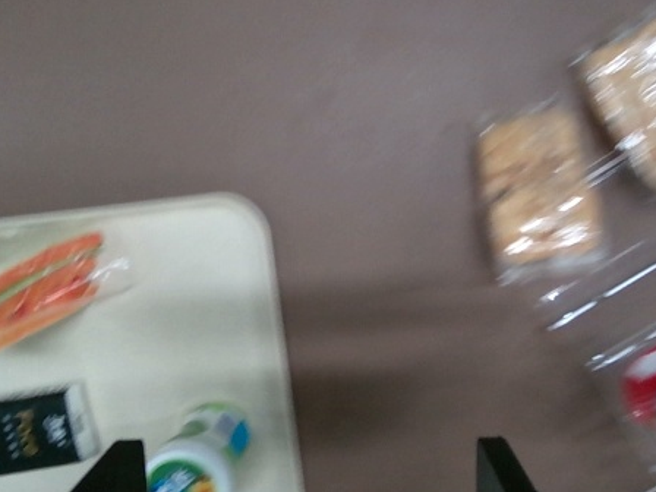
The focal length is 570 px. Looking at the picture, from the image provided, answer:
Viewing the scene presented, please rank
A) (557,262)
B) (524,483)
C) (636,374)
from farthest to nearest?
(557,262) → (636,374) → (524,483)

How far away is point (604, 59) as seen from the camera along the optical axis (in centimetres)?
35.9

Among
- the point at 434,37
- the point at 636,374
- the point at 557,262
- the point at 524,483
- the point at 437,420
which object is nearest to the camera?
the point at 524,483

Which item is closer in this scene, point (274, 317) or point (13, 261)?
point (13, 261)

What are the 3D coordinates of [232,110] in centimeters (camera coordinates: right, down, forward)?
(-6.7, -9.5, 40.0)

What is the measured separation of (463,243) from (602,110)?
126 mm

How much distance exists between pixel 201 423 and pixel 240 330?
7.0 cm

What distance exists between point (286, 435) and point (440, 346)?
0.131 m

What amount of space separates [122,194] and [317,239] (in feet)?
0.472

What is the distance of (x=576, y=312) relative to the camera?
396 mm

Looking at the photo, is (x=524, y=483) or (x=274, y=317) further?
(x=274, y=317)

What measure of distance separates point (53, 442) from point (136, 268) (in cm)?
13.5

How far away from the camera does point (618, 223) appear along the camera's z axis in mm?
388

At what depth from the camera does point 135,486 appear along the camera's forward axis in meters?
0.134

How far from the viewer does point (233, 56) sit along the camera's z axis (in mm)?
396

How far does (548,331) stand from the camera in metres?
0.399

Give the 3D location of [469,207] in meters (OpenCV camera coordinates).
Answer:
(0.100, -0.027, 0.394)

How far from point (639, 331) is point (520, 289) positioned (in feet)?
0.301

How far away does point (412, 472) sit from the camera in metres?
0.416

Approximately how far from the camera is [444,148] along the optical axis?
392mm

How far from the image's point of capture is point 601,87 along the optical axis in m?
0.359

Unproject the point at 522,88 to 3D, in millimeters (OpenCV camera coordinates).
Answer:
(134, -109, 384)

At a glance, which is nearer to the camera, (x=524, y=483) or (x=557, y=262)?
(x=524, y=483)
